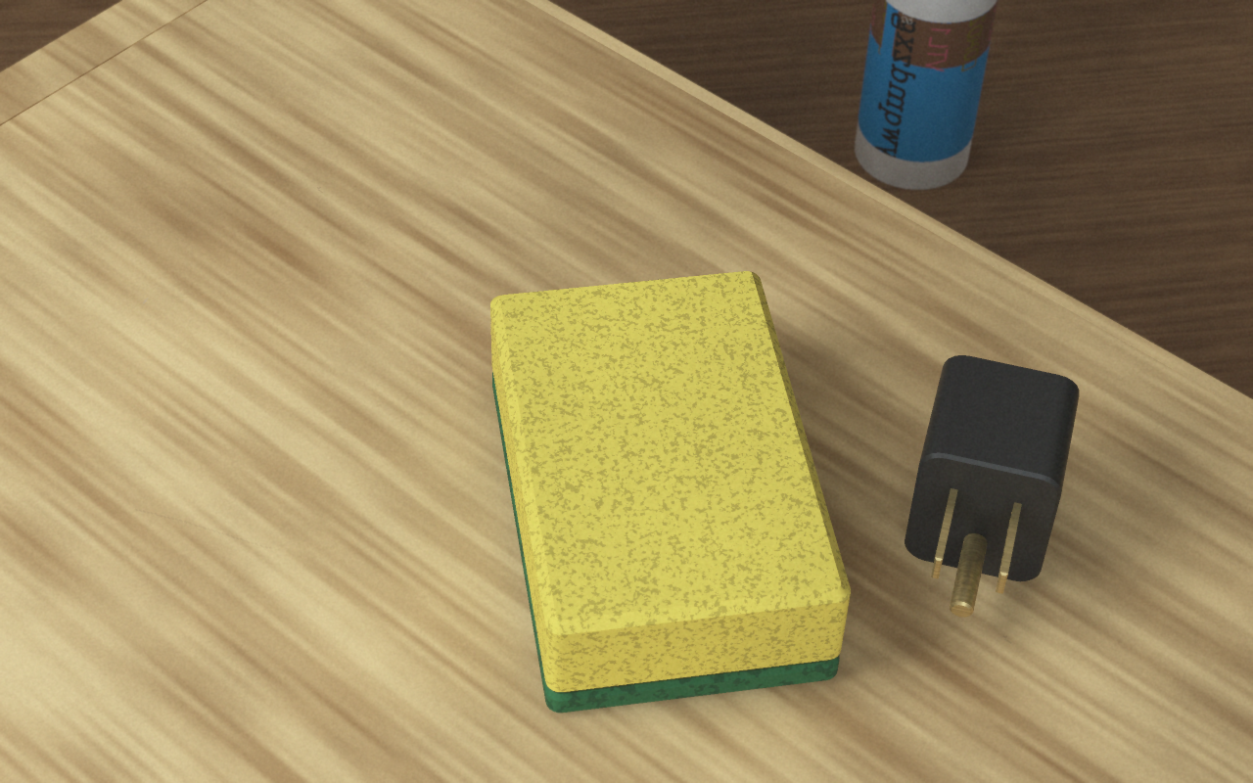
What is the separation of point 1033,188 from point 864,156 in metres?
0.070

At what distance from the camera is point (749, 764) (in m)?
0.424

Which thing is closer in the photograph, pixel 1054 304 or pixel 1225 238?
pixel 1054 304

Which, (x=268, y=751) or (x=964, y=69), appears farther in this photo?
(x=964, y=69)

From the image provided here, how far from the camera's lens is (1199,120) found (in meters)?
0.943

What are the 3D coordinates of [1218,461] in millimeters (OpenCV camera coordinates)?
(128, 15, 479)

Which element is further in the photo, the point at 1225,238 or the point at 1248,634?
the point at 1225,238

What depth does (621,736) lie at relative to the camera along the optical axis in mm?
427

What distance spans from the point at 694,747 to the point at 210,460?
124 millimetres

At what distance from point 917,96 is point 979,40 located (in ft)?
0.107

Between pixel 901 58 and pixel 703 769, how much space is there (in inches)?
19.43

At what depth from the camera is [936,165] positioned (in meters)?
0.900

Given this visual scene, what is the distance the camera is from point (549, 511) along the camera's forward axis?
1.403 ft

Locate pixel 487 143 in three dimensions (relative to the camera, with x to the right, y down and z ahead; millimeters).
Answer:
(-34, -61, 542)

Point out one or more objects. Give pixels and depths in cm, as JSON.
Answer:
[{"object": "sponge", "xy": [663, 493], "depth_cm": 43.1}]

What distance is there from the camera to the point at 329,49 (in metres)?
0.565

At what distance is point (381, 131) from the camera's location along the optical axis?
1.785 feet

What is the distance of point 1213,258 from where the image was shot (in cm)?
88.6
